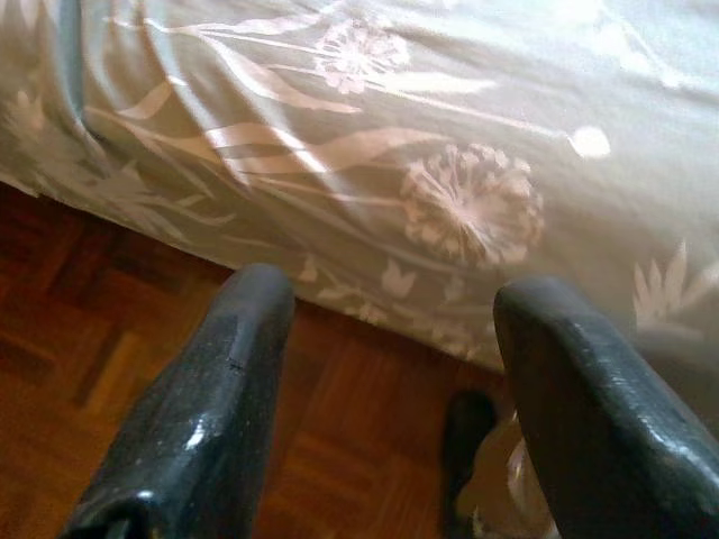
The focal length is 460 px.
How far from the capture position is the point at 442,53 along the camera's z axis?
0.28m

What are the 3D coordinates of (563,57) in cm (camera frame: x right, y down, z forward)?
(12.5, -12.9, 27.2)

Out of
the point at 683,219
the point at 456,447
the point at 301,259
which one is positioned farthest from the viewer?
the point at 456,447

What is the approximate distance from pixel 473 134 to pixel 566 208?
0.226 ft

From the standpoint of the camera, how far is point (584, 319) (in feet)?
0.24

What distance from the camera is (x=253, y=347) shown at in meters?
0.07

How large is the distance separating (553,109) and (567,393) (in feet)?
0.79

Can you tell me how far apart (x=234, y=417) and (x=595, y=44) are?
12.24 inches

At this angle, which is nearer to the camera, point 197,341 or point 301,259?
point 197,341

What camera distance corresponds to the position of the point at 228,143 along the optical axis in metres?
0.29

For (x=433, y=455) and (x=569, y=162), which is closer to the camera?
(x=569, y=162)

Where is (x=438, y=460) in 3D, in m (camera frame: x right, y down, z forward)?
(0.112, 0.267, 0.627)

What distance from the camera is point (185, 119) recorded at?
0.972ft

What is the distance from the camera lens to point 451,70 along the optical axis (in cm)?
27.5

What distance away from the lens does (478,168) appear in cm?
26.6

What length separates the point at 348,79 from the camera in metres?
0.28

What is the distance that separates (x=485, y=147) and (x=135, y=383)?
63.3 centimetres

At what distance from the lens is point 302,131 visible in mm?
284

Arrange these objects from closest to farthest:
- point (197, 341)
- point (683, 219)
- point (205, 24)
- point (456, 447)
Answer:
point (197, 341)
point (683, 219)
point (205, 24)
point (456, 447)

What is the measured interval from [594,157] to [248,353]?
254 millimetres

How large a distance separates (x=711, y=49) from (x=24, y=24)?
0.44m

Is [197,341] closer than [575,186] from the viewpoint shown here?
Yes

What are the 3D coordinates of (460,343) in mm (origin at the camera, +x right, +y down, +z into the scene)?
(96, 69, 424)
